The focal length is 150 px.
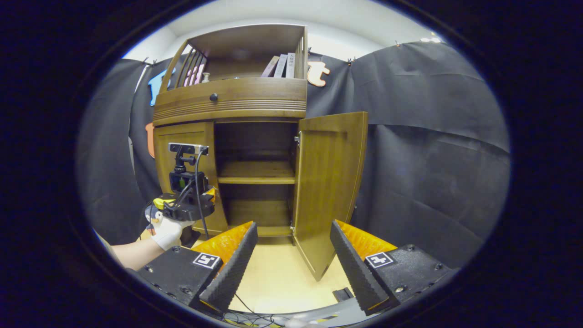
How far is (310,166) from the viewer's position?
34.2 cm

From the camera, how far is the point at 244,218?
0.647m

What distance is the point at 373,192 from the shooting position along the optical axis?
91.2cm

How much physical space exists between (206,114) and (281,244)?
67.5cm

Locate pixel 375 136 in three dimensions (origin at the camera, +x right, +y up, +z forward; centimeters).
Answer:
(56.9, 24.0, 86.6)

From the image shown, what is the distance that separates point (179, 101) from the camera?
0.330 m

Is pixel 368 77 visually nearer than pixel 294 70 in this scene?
No

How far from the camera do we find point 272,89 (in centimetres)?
37.7

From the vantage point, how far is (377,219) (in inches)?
32.60

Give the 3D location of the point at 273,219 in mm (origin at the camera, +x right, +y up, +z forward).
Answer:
(-91, -288, 667)

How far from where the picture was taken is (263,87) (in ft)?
1.215

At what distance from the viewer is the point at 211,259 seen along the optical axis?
0.207ft

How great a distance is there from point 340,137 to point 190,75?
2.874ft

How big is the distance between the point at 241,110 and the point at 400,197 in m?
0.917

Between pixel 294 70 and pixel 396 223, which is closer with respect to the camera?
pixel 294 70

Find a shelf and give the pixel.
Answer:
[257,173]

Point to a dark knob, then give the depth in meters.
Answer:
(214, 96), 0.341 meters

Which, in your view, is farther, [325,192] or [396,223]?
[396,223]

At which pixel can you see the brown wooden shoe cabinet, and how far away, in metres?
[237, 105], 0.375 metres

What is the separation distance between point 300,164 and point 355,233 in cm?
31.9
